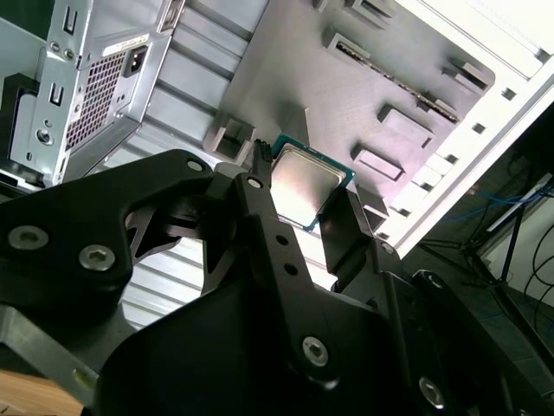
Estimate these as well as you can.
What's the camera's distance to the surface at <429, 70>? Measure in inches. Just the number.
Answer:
12.6
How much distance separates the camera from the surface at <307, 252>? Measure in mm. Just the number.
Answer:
443
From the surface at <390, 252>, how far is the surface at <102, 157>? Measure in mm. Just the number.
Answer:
245
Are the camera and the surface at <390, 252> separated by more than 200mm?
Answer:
no
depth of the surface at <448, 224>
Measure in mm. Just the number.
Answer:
1444
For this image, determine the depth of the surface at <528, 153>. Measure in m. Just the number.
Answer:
1.227
